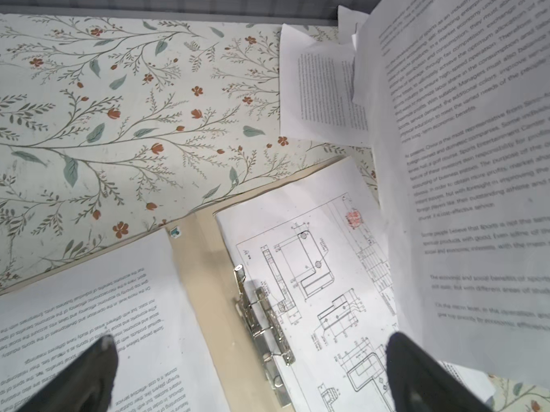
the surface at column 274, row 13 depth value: 52.2cm.
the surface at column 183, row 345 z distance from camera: 26.3cm.
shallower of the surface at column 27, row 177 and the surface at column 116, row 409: The surface at column 116, row 409.
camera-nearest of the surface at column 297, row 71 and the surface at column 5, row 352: The surface at column 5, row 352.
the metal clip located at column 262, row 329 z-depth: 28.0cm.
